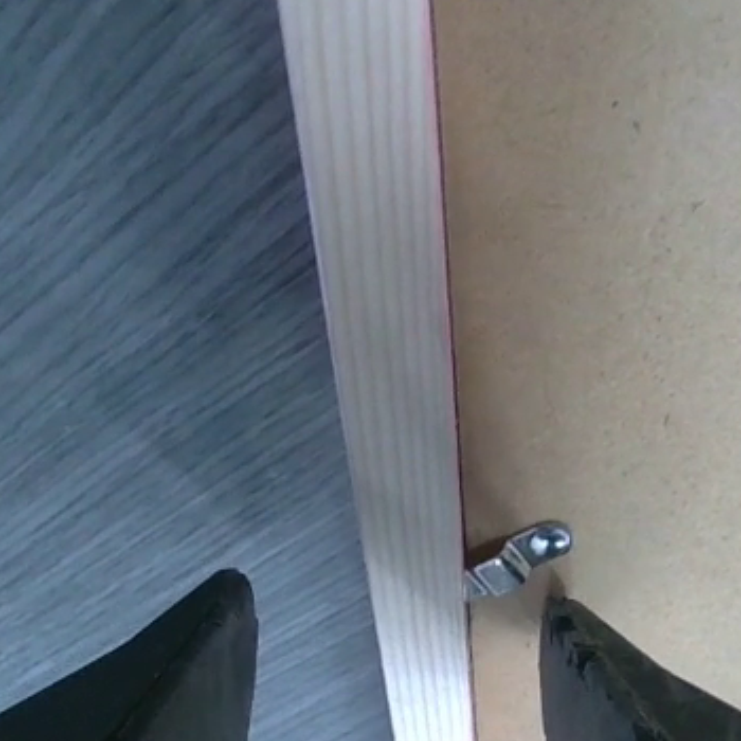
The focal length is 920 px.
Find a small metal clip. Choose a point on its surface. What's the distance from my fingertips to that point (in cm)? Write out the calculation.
Where the fingertips would meet: pixel (397, 608), depth ~ 14.9 cm
Small metal clip: pixel (538, 545), depth ~ 15.1 cm
Forward = object depth - fingertip depth = 15.1 - 14.9 = 0.2 cm
Right of the fingertips ~ 2.3 cm
Down from the fingertips ~ -1.0 cm
Straight-line distance = sqrt(forward**2 + right**2 + down**2) = sqrt(0.2**2 + 2.3**2 + (-1.0)**2) = 2.5 cm
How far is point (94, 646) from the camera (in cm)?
17.8
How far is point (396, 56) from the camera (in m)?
0.097
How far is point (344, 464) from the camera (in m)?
0.146
